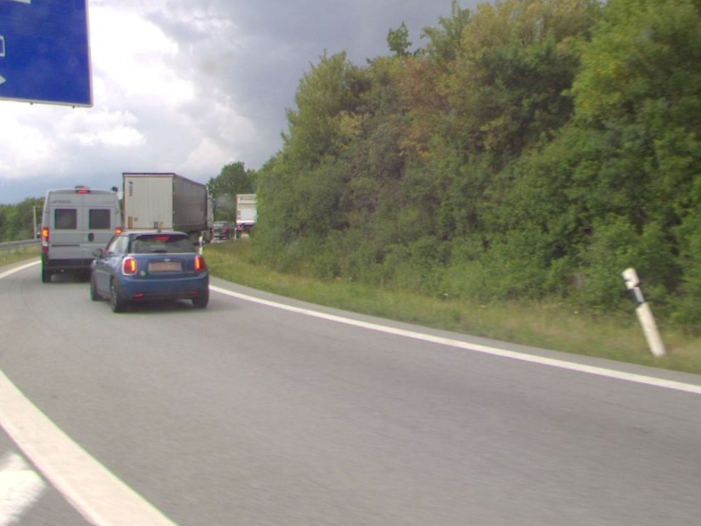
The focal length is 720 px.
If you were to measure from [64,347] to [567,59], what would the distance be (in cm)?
1386

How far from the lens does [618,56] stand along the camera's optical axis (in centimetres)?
1304

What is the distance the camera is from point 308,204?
26.4 m

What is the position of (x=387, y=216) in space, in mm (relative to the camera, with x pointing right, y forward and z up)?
(1142, 21501, 1346)

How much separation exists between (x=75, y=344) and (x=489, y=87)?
12.2 meters

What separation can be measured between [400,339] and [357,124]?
18795mm

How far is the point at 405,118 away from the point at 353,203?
11.9ft

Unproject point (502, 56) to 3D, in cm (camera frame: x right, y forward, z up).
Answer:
(366, 1680, 475)

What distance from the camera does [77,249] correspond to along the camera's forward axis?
64.9ft

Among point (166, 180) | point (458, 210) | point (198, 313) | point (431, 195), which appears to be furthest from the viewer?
point (166, 180)

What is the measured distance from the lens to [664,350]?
806 cm

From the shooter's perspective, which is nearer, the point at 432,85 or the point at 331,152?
the point at 432,85

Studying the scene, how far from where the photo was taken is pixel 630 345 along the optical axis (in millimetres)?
8440

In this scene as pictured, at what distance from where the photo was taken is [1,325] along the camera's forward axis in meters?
11.5

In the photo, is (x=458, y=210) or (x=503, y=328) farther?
(x=458, y=210)

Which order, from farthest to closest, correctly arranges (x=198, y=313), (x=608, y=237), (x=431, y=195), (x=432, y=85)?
(x=432, y=85) → (x=431, y=195) → (x=198, y=313) → (x=608, y=237)

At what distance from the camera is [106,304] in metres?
14.5

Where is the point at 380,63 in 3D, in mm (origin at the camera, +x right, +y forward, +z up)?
(1390, 32218, 8707)

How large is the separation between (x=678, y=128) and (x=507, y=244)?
539cm

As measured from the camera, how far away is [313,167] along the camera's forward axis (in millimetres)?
30135

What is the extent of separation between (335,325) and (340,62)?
22.5 m

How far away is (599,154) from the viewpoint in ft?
45.0

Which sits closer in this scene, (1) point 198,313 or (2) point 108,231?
(1) point 198,313
